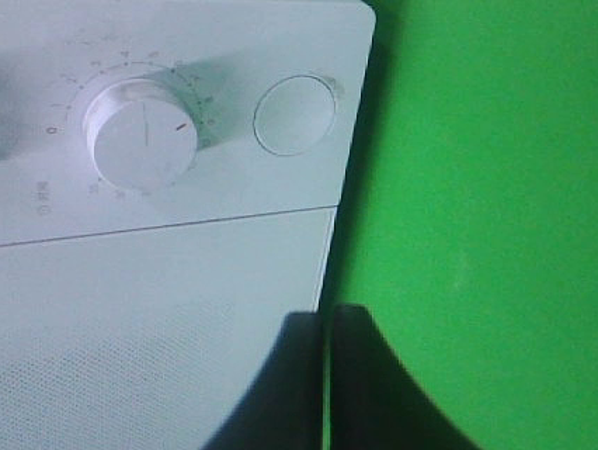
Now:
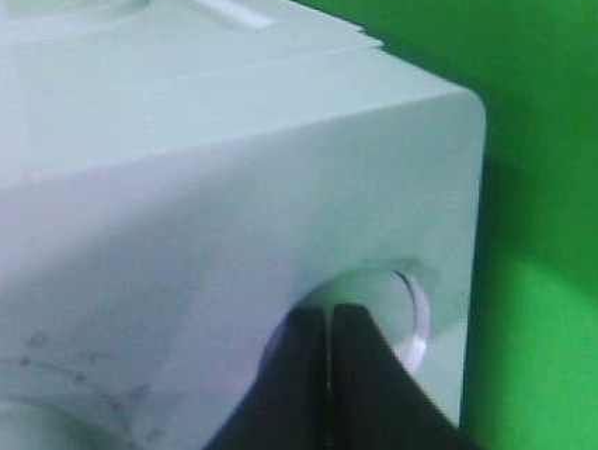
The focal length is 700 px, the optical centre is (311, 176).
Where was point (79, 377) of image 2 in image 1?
[189, 84]
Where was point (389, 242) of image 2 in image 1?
[323, 67]
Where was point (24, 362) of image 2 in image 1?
[172, 71]
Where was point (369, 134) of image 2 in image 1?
[321, 15]
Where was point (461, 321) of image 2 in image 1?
[353, 117]
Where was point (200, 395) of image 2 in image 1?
[231, 110]
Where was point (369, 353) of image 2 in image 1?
on the gripper
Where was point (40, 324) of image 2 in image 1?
[180, 57]
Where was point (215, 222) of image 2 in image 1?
[251, 36]
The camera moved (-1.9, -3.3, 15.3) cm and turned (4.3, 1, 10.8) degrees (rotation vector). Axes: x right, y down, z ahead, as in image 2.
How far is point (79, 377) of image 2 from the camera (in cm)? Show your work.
Same point in image 1: (189, 84)
Lens distortion: small
With the camera's turn undone = (189, 84) rotated by (-4.3, -1, -10.8) degrees = (167, 162)
Shift in y = 162 - 377 = -215 px
Pixels from centre = 162 - 176 = -14 px
Depth = (focal length * move down - pixels from centre * move ahead) / shift = (700 * (-3.3) - (-14) * 15.3) / (-215) = (-2310 - (-214.2)) / (-215) = -2095.8 / (-215) = 9.7 cm
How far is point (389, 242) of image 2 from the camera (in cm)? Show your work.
Same point in image 1: (323, 67)
Lens distortion: small
With the camera's turn undone = (323, 67) rotated by (-4.3, -1, -10.8) degrees = (295, 121)
Shift in y = 121 - 242 = -121 px
Pixels from centre = 121 - 176 = -55 px
Depth = (focal length * move down - pixels from centre * move ahead) / shift = (700 * (-3.3) - (-55) * 15.3) / (-121) = (-2310 - (-841.5)) / (-121) = -1468.5 / (-121) = 12.1 cm
